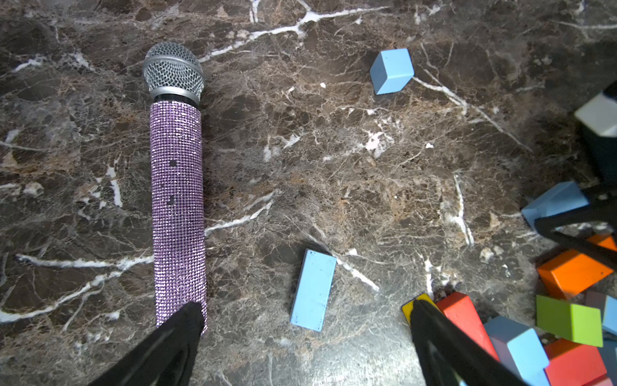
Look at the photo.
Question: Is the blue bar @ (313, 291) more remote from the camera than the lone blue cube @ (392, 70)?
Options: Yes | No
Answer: No

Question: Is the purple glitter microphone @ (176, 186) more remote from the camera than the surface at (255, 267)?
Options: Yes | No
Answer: No

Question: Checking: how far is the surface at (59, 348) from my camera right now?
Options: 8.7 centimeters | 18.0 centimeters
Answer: 18.0 centimeters

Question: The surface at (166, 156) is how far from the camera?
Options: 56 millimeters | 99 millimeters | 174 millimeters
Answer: 174 millimeters

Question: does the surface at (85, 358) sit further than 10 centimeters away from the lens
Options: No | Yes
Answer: Yes

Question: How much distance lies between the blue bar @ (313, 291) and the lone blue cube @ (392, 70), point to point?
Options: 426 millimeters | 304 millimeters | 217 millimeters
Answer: 217 millimeters

